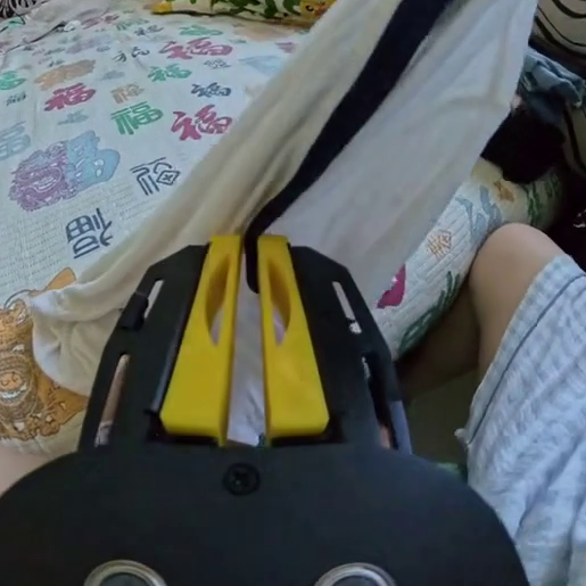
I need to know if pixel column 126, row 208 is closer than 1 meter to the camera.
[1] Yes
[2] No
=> [1]
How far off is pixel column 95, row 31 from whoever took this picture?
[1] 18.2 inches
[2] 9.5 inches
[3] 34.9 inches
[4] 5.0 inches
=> [3]
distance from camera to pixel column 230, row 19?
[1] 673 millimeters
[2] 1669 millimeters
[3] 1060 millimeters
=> [3]
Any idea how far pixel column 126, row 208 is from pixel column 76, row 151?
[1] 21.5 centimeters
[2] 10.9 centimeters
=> [1]
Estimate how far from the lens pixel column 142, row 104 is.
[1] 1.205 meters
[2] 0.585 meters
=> [2]
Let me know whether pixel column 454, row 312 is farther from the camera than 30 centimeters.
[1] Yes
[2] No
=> [1]
